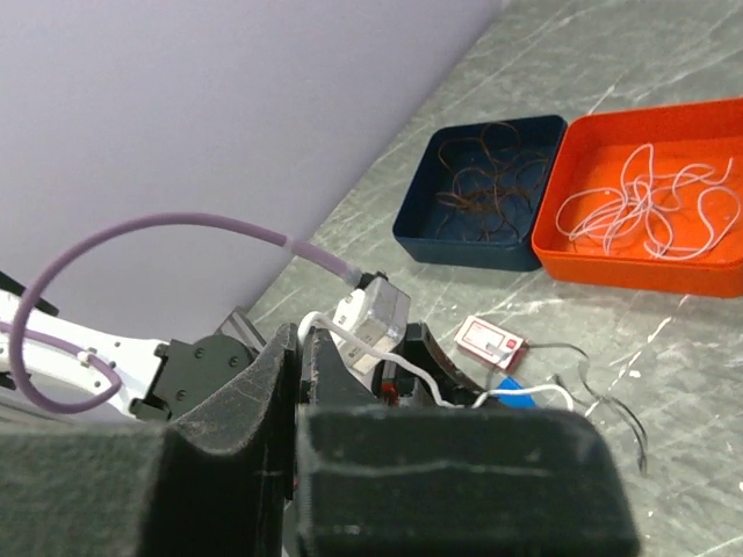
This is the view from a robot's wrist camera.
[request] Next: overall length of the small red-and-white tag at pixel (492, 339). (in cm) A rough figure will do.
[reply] 7
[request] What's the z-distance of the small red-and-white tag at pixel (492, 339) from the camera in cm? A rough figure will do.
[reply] 54
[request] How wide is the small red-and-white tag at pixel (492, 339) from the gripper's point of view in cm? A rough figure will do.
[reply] 4
